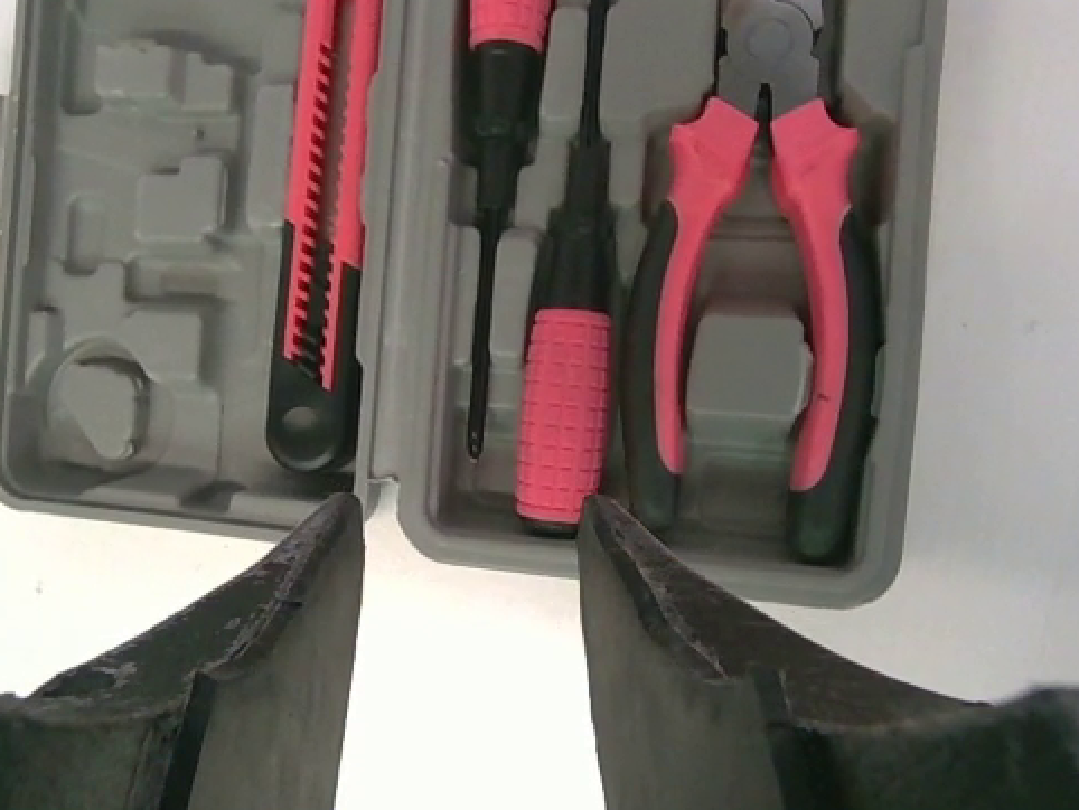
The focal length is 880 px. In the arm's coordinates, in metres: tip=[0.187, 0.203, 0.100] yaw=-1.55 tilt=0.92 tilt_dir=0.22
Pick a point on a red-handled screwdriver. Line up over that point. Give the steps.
Red-handled screwdriver: pixel (569, 352)
Where the gripper would land: (537, 482)
Error right in the picture ≈ 0.009 m
Error up in the picture ≈ 0.032 m
Picture right, in the arm's axes = (cos(yaw), sin(yaw)) = (cos(-1.55), sin(-1.55)) = (0.021, -1.000)
Picture up, in the arm's axes = (-sin(yaw), cos(yaw)) = (1.000, 0.021)
Move = error right × picture right + error up × picture up = 0.009 × (0.021, -1.000) + 0.032 × (1.000, 0.021) = (0.032, -0.008) m
New position = tip + move = (0.187, 0.203) + (0.032, -0.008) = (0.219, 0.195) m
Distance to move = √(0.032² + (-0.008)²) = 0.033 m
Lined up before the move (within 0.02 m)? 0.033 ≥ 0.02, so no
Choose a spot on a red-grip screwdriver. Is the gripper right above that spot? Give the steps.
Red-grip screwdriver: pixel (509, 32)
Where the gripper would land: (537, 482)
Error right in the picture ≈ -0.007 m
Error up in the picture ≈ 0.113 m
Picture right, in the arm's axes = (cos(yaw), sin(yaw)) = (cos(-1.55), sin(-1.55)) = (0.021, -1.000)
Picture up, in the arm's axes = (-sin(yaw), cos(yaw)) = (1.000, 0.021)
Move = error right × picture right + error up × picture up = -0.007 × (0.021, -1.000) + 0.113 × (1.000, 0.021) = (0.113, 0.009) m
New position = tip + move = (0.187, 0.203) + (0.113, 0.009) = (0.300, 0.212) m
Distance to move = √(0.113² + 0.009²) = 0.113 m
Lined up (within 0.02 m)? 0.113 ≥ 0.02, so no
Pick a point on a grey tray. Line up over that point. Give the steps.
Grey tray: pixel (126, 168)
Where the gripper would land: (537, 482)
Error right in the picture ≈ -0.128 m
Error up in the picture ≈ 0.091 m
Picture right, in the arm's axes = (cos(yaw), sin(yaw)) = (cos(-1.55), sin(-1.55)) = (0.021, -1.000)
Picture up, in the arm's axes = (-sin(yaw), cos(yaw)) = (1.000, 0.021)
Move = error right × picture right + error up × picture up = -0.128 × (0.021, -1.000) + 0.091 × (1.000, 0.021) = (0.088, 0.130) m
New position = tip + move = (0.187, 0.203) + (0.088, 0.130) = (0.275, 0.333) m
Distance to move = √(0.088² + 0.130²) = 0.157 m
Lined up before the move (within 0.02 m)? 0.157 ≥ 0.02, so no
